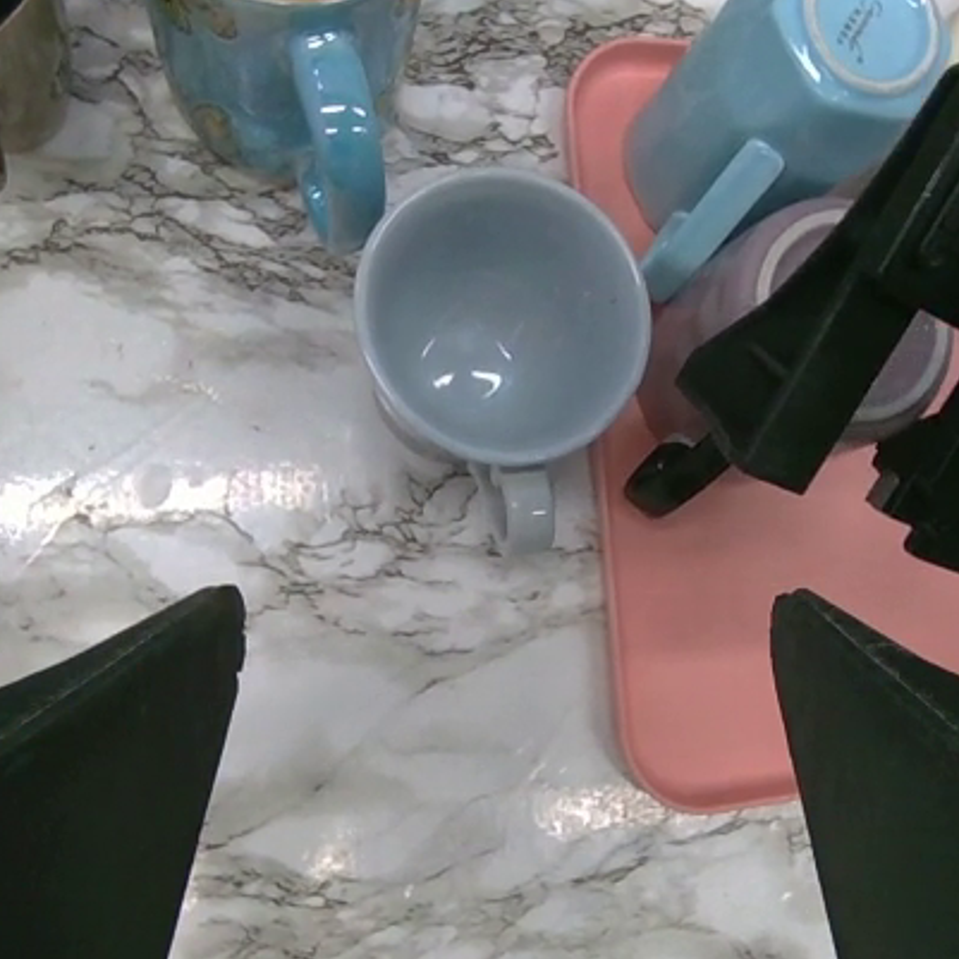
Operator: In top-left-origin pixel coordinates, is the y of the pale blue-grey mug at (503, 302) minus the y of the blue mug at (821, 56) positive or negative?
Robot: positive
Operator: In the camera's view, should the gripper head left or right to get from the pale blue-grey mug at (503, 302) to the blue mug at (821, 56)?
Robot: right
Operator: If the hand sits mid-frame, which side of it, right or left, has more room to spare because of the blue mug at (821, 56)?
Robot: left
Operator: Scanning this photo from top to bottom, which do you reach first, the blue mug at (821, 56) or the pale blue-grey mug at (503, 302)?
Robot: the blue mug
